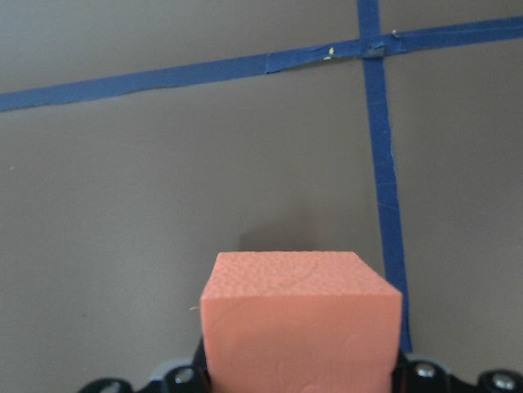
So how far away from us is the orange block near (300, 321) in this picture? It's roughly 4.4 inches from the lens.
